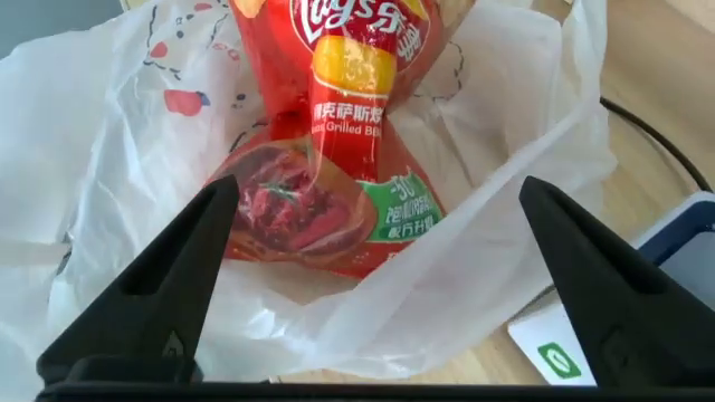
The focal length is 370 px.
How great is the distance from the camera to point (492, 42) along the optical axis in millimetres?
266

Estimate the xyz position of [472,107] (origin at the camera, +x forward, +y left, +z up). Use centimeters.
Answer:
(28.4, -9.1, 7.2)

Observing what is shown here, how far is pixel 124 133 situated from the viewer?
20.5 centimetres

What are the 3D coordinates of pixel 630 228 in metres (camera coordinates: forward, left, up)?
(0.279, -0.212, -0.022)

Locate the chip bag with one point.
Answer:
(334, 168)

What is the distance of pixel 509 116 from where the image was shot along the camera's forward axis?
0.869 feet

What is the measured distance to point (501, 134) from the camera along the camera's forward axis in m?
0.272

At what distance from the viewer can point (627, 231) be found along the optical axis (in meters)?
0.276

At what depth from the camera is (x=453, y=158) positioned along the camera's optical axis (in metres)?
0.278

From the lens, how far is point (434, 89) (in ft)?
0.946

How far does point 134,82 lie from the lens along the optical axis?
210mm
